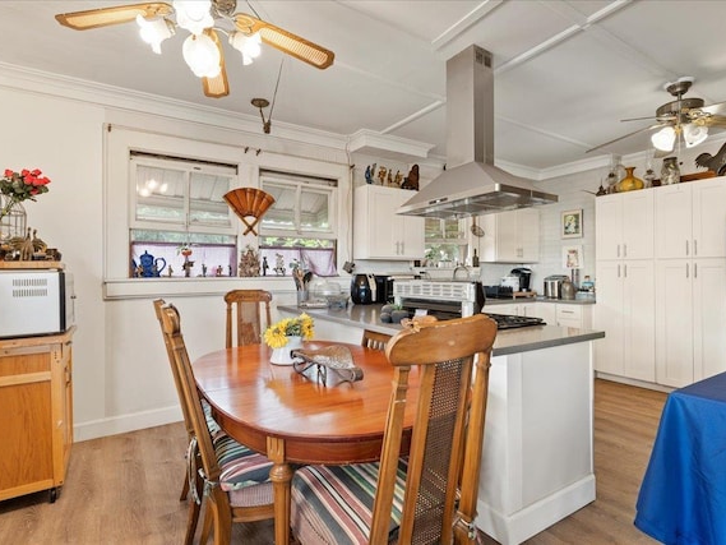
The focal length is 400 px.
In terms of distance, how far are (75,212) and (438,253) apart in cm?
367

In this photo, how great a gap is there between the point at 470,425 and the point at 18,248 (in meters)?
2.46

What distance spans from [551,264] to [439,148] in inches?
90.3

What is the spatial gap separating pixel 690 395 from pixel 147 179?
369 centimetres

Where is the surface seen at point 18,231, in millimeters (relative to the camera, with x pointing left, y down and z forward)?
(2294, -272, 2716)

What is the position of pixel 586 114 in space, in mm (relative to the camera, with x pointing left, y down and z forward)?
(-1953, -1382, 3469)

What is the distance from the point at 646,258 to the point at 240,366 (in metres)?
4.13

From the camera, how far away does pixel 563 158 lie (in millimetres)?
4851

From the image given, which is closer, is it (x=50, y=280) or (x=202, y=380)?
(x=202, y=380)

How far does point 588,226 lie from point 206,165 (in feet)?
14.5

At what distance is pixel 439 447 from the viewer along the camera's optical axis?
97cm

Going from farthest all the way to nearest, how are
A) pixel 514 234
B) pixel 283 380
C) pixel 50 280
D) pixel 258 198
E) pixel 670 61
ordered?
pixel 514 234 → pixel 258 198 → pixel 670 61 → pixel 50 280 → pixel 283 380

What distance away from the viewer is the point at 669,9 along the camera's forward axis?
209 centimetres

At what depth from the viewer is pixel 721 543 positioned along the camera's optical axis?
124cm

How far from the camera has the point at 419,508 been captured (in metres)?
0.99

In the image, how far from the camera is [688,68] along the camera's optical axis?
268 cm

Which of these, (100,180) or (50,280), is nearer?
(50,280)

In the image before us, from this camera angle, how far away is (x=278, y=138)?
380 cm

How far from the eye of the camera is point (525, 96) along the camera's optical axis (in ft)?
10.3

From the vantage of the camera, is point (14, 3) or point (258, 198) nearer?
point (14, 3)

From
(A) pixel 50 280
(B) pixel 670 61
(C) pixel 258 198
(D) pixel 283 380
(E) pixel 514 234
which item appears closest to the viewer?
(D) pixel 283 380

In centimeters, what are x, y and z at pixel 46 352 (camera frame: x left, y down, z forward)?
(167, 42, 215)

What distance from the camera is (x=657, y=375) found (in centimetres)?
396
